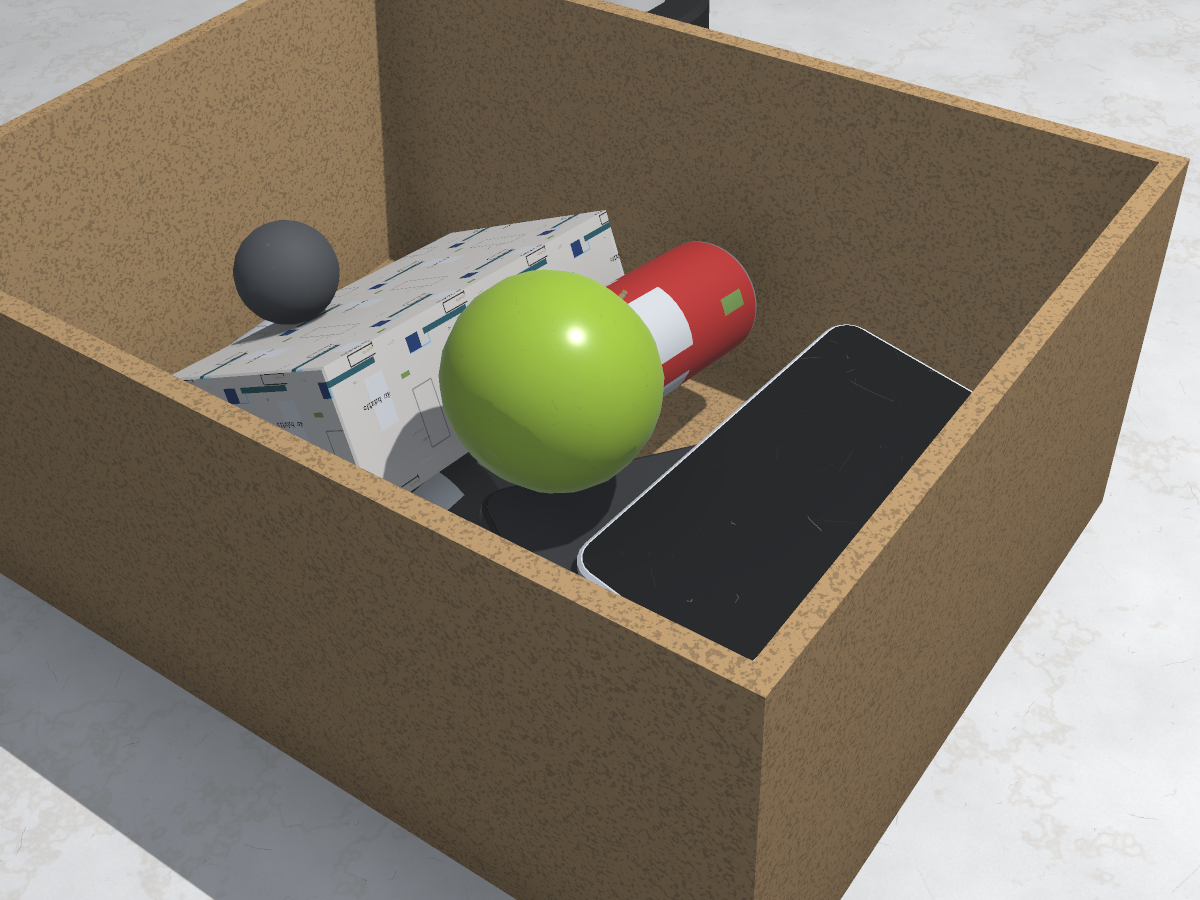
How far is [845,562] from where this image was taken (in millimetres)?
387

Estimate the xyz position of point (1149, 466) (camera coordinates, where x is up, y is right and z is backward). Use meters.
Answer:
(-0.007, 0.247, -0.661)

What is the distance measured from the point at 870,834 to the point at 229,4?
2.662 feet

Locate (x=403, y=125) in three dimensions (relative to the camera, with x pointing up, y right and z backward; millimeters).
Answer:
(169, -102, -767)

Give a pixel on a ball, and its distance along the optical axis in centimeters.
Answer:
(286,272), 58.6 centimeters

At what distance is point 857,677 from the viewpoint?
0.416m

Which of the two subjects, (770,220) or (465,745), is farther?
(770,220)

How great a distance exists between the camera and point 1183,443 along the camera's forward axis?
672 millimetres

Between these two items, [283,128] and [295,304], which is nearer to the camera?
[295,304]

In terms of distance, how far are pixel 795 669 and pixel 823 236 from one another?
1.046ft

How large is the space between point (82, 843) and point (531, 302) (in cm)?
25.5

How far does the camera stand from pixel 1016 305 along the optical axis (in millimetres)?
604

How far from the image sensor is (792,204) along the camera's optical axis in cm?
64.4

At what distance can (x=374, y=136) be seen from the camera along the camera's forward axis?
0.759 m

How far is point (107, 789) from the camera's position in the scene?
1.800 ft

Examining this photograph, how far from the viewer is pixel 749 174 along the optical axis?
2.128 ft

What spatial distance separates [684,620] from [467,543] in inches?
4.85

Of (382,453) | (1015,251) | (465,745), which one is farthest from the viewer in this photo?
(1015,251)
